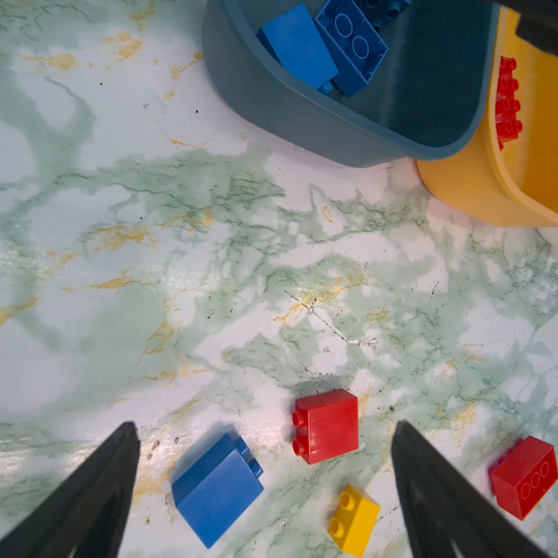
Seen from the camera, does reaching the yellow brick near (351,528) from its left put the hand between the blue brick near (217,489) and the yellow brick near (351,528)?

yes

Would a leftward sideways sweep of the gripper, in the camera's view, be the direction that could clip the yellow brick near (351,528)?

no

